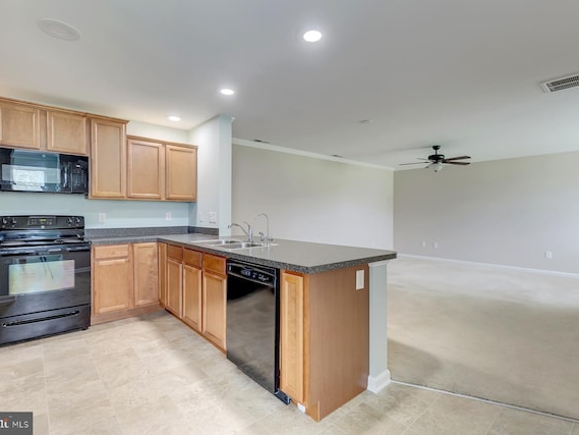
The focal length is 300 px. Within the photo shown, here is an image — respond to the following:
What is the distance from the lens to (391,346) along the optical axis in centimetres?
283

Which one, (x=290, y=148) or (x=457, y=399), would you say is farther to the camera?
(x=290, y=148)

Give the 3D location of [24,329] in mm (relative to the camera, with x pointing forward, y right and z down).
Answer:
(2853, -2525, 1068)

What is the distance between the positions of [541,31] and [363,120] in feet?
7.05

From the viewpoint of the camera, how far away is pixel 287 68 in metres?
2.59

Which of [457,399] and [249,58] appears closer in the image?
[457,399]

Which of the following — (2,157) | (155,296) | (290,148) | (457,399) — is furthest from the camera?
(290,148)

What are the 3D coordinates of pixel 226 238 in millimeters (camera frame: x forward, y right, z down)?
(3513, -740, 250)

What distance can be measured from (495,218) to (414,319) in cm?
476

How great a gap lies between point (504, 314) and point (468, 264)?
12.4 ft

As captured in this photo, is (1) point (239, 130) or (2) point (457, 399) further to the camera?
(1) point (239, 130)

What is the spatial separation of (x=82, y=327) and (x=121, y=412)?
5.59ft

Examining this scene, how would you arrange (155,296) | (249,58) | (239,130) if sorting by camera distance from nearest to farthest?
(249,58) → (155,296) → (239,130)

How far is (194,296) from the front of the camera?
294 cm

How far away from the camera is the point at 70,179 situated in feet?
10.8

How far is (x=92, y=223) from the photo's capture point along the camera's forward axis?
3693 millimetres

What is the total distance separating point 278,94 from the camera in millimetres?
3152

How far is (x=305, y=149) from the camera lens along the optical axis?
19.5 feet

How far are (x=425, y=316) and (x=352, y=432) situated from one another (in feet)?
7.71

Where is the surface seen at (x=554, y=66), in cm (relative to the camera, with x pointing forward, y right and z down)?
(254, 222, -127)

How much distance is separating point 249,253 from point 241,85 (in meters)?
1.68

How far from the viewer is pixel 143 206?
409cm

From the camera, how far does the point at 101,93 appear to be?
306 cm
